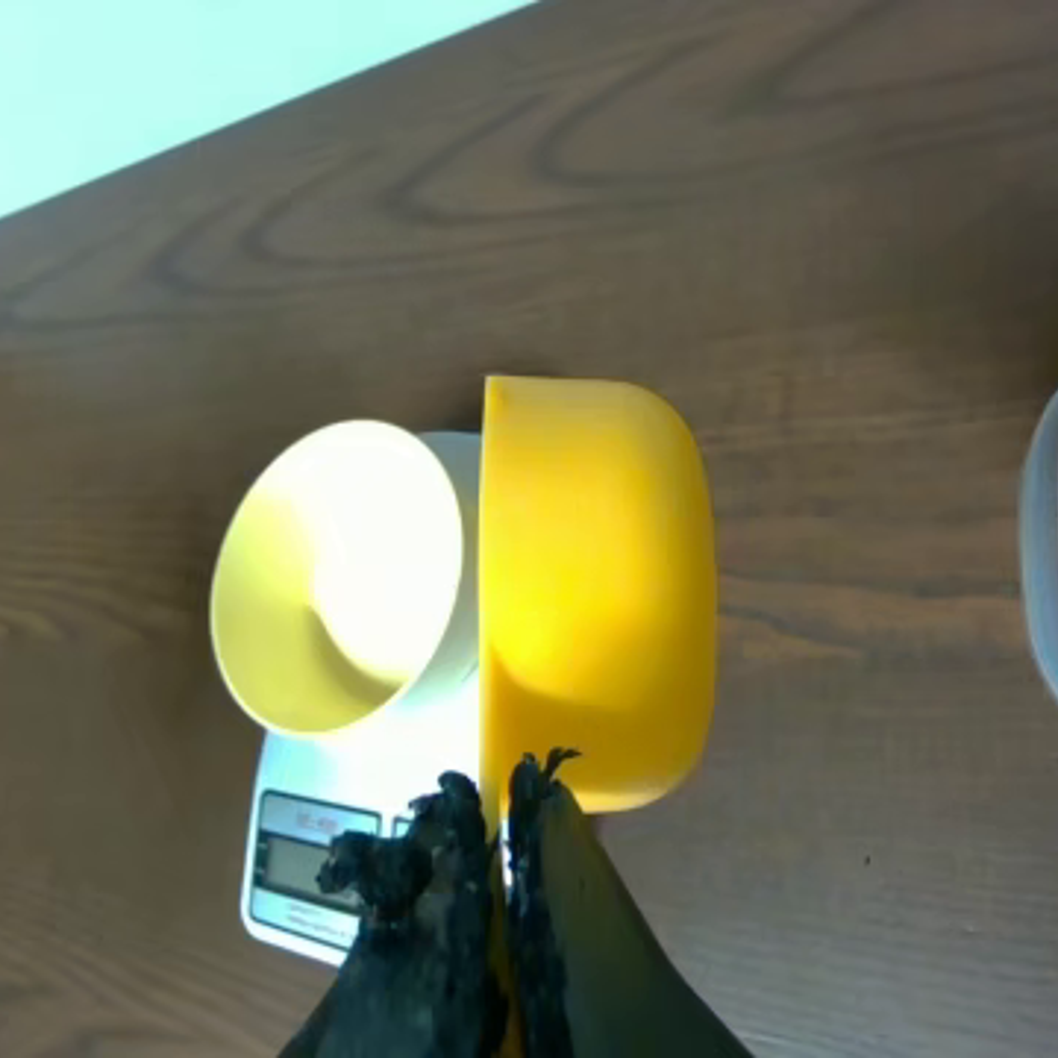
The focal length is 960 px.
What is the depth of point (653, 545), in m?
0.11
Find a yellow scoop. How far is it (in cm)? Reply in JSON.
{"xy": [592, 486], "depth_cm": 11.4}
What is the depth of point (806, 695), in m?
0.33
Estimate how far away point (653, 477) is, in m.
0.12
